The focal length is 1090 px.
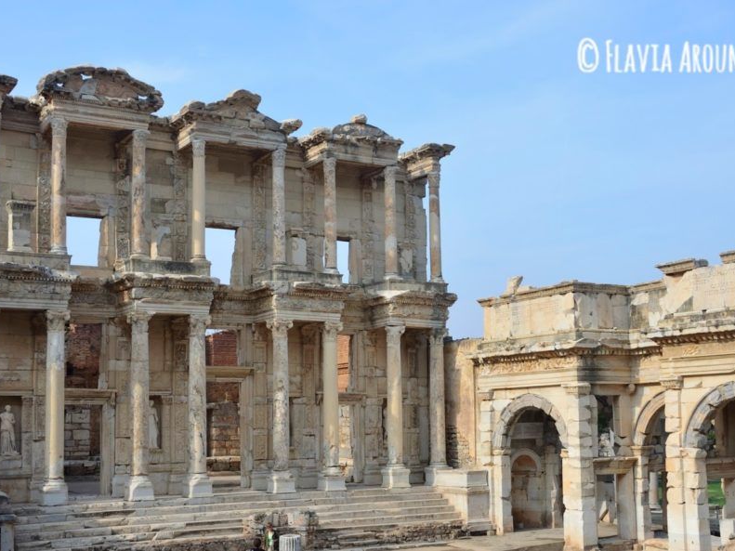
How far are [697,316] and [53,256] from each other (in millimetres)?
13137

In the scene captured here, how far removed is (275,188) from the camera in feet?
85.6

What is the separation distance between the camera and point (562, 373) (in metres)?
22.6

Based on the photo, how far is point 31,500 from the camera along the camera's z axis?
23466 millimetres

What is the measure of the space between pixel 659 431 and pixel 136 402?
12.6 m

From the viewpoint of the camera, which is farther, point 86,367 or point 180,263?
point 86,367

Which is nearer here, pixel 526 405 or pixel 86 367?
pixel 526 405

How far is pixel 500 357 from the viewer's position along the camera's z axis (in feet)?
80.1

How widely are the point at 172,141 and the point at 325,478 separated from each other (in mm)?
8844

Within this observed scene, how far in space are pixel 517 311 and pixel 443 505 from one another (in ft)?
16.8

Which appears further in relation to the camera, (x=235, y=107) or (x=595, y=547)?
(x=235, y=107)

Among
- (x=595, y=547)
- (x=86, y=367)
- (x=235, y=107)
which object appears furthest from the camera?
(x=86, y=367)

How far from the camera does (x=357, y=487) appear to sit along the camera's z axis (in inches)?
1064

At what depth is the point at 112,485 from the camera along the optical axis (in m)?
24.3

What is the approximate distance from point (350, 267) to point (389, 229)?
1.73m

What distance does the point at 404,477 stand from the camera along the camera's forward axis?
26767 mm

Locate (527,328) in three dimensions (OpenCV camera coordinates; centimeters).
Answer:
(352, 117, 2391)

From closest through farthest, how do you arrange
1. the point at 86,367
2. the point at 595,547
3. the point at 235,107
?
the point at 595,547
the point at 235,107
the point at 86,367

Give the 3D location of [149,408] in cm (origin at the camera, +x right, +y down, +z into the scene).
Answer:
(-483, 294, 2418)

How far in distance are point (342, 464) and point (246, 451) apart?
417 centimetres

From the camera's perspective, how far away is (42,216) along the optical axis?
80.9 feet

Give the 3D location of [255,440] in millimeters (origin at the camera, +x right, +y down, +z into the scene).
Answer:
(-2720, 4004, 26397)

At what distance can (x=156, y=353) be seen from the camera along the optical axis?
84.2ft
